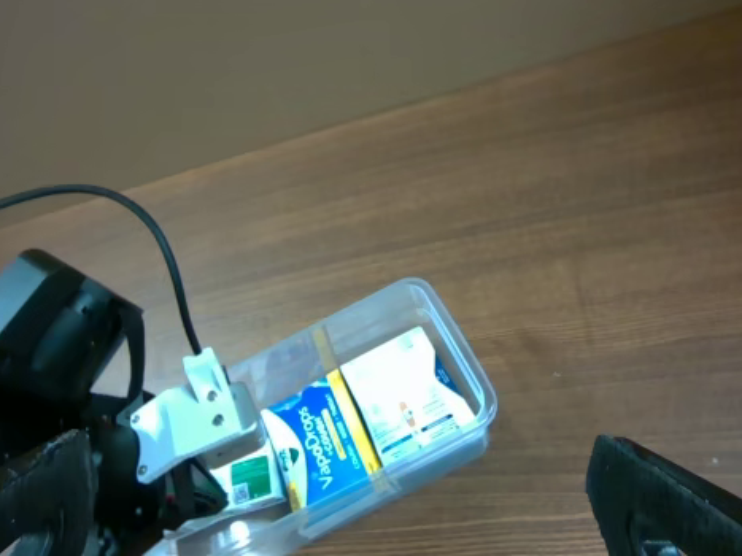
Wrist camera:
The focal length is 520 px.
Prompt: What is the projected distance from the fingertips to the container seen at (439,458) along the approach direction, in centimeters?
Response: 22.0

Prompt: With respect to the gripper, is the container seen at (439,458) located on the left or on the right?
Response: right

